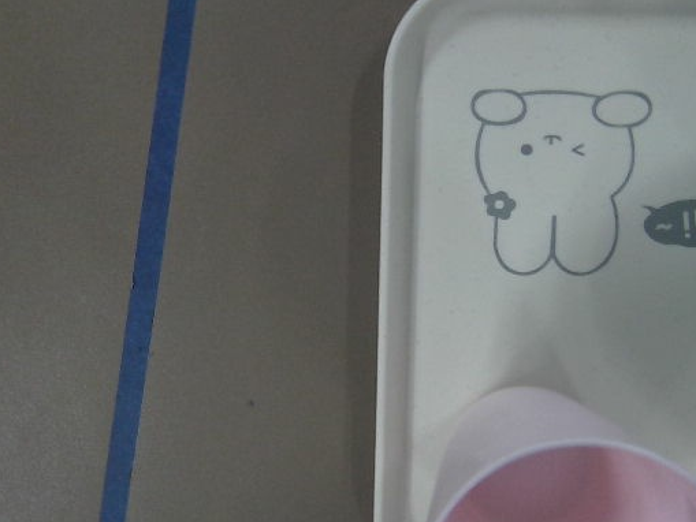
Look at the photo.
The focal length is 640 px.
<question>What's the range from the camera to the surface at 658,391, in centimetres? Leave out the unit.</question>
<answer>21.5</answer>
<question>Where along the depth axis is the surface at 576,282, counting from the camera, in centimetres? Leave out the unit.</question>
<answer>21.6</answer>
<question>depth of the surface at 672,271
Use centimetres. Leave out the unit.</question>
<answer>21.2</answer>
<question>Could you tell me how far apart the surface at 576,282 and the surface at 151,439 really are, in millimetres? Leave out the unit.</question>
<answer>165</answer>
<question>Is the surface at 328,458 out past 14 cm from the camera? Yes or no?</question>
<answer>Yes</answer>
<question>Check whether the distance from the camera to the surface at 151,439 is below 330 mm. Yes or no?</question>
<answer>Yes</answer>
